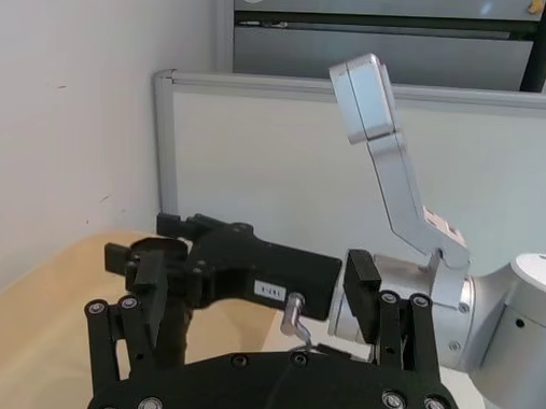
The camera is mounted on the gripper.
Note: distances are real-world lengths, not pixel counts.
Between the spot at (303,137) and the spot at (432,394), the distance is 23 inches.
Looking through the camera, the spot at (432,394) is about 4 inches away.
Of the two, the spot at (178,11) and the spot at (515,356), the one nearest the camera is the spot at (515,356).
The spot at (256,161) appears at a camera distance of 28 inches.
